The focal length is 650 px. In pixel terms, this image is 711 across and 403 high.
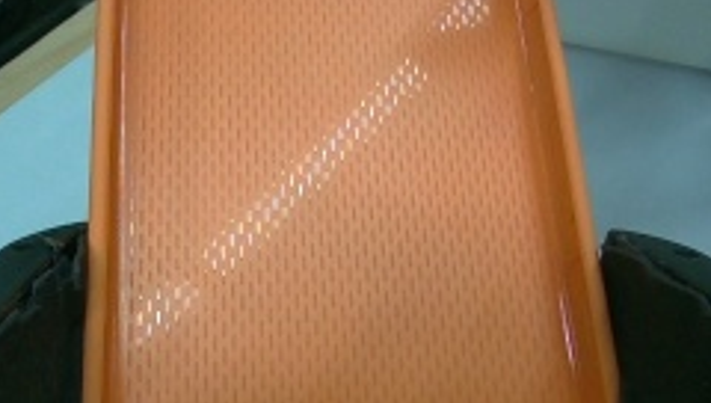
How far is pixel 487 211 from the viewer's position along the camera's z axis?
0.325 feet

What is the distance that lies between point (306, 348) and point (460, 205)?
0.031 meters

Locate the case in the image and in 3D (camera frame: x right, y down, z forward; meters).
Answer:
[339,226], at (-0.003, 0.004, 0.097)

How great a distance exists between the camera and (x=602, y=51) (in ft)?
1.051

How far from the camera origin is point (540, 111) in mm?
103

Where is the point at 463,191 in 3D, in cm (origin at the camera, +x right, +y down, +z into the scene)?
(1.6, -0.1, 10.0)

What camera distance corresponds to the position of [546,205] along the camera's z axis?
3.90 inches

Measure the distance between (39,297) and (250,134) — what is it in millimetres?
41

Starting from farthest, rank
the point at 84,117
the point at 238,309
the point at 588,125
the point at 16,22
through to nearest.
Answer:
the point at 16,22, the point at 84,117, the point at 588,125, the point at 238,309

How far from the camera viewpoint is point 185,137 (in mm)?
97

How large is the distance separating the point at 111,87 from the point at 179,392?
4.6 cm

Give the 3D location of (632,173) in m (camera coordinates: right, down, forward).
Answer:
(0.108, -0.010, 0.267)

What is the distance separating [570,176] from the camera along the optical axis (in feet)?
0.315

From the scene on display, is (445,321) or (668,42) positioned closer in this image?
(445,321)

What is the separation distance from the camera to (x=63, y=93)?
38.9cm

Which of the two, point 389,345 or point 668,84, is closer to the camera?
point 389,345

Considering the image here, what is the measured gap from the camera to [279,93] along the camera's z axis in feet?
0.334

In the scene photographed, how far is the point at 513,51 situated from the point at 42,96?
1.193ft
